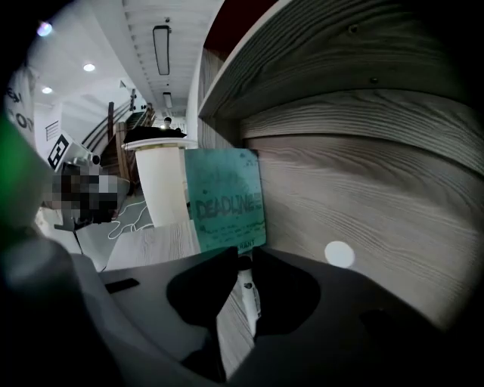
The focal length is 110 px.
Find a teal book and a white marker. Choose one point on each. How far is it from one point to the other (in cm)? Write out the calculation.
Teal book: pixel (225, 199), depth ≈ 24.1 cm
White marker: pixel (246, 291), depth ≈ 9.5 cm
Gap across the image ≈ 9.6 cm
Depth gap = 24.1 - 9.5 = 14.6 cm
Distance = √(gap across the image² + depth gap²) = √(9.6² + 14.6²) = 17.5 cm
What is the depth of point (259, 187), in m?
0.279
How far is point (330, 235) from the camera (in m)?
0.144
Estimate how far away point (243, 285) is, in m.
0.095
